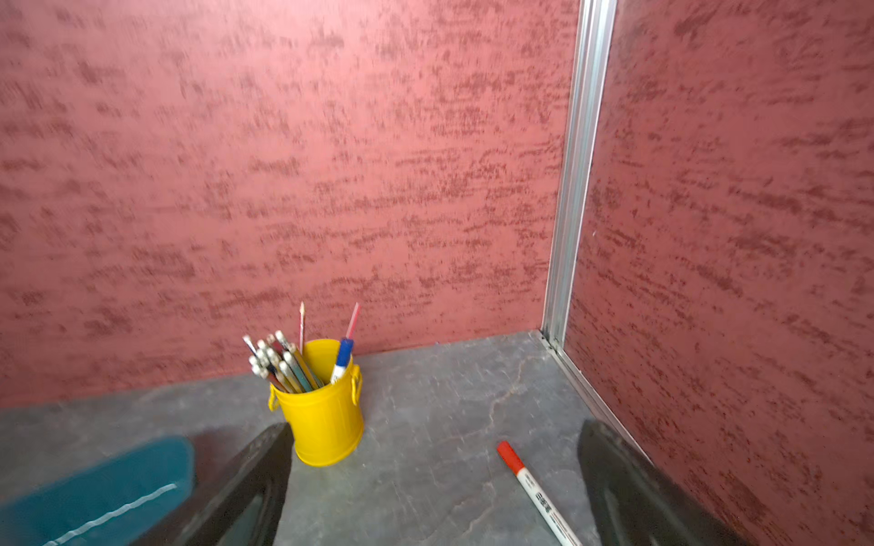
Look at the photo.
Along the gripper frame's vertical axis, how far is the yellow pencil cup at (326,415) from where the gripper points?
Down by 220 mm.
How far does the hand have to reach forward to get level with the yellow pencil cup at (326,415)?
189 mm.
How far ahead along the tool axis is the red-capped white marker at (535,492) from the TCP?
137 mm.
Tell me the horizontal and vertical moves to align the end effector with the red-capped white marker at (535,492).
Right by 112 mm and down by 269 mm.
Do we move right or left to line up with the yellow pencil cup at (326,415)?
Left.
